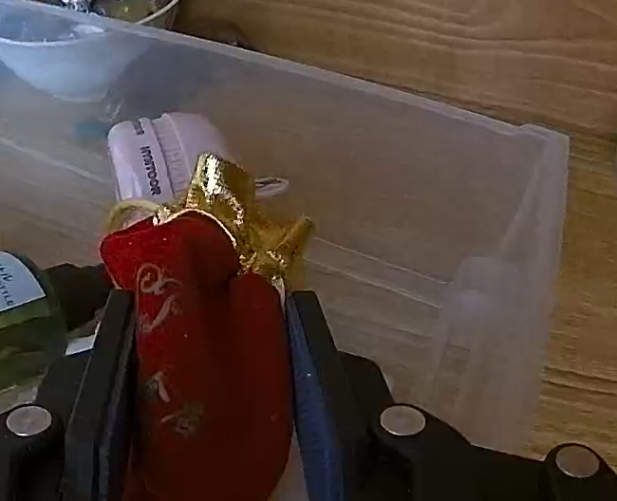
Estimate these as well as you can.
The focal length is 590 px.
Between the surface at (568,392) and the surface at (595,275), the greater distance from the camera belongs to the surface at (595,275).
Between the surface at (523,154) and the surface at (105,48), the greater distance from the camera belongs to the surface at (105,48).
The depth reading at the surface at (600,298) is 23.0 cm.
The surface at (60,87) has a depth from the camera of 24.1 cm.
